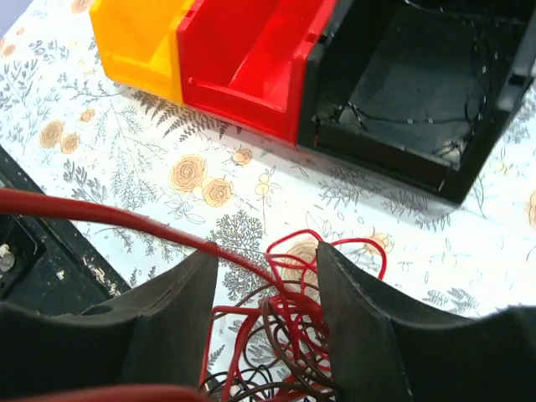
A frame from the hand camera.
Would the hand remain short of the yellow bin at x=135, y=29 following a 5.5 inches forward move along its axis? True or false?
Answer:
True
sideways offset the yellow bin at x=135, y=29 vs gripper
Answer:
5.6 inches to the left
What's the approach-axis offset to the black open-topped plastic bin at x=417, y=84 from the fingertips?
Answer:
Approx. 6.4 inches
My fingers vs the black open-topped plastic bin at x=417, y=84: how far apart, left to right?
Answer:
4.8 inches to the right
